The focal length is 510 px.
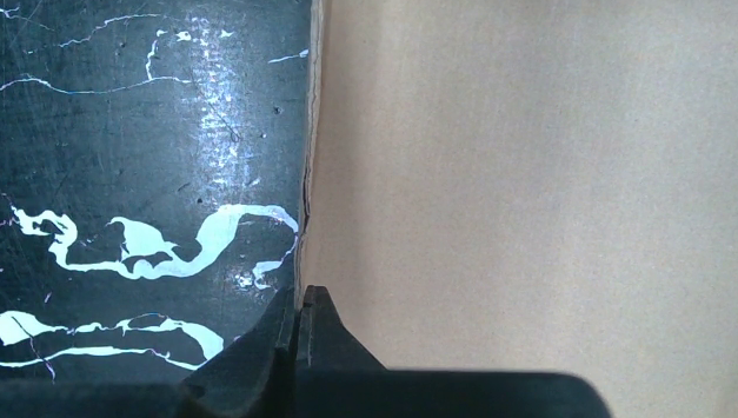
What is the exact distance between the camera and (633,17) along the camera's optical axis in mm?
162

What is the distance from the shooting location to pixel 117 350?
0.596ft

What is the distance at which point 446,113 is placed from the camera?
166mm

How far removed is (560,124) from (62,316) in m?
0.186

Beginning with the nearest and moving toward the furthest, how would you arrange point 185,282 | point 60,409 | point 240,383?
point 60,409, point 240,383, point 185,282

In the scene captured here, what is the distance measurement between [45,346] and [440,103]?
6.63 inches

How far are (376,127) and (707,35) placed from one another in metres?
0.103

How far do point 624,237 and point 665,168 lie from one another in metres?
0.025

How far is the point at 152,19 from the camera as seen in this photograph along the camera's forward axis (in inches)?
6.14

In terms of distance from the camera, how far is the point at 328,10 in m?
0.159

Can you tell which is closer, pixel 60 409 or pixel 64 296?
pixel 60 409

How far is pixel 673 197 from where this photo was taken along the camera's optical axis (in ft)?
0.580

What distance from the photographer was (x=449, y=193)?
0.172m

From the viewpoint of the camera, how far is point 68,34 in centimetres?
15.5

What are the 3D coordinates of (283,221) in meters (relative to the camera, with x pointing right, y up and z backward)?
(-0.030, -0.004, -0.173)

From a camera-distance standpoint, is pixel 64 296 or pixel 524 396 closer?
pixel 524 396

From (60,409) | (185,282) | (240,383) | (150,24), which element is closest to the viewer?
(60,409)

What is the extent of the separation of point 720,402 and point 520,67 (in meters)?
0.149

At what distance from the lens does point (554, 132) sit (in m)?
0.169

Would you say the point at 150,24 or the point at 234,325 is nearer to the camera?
the point at 150,24

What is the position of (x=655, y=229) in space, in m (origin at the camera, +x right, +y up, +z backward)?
(0.096, -0.007, -0.180)

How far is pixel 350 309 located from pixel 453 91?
8.1 centimetres

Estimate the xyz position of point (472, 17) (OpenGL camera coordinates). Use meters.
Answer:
(0.031, 0.057, -0.159)
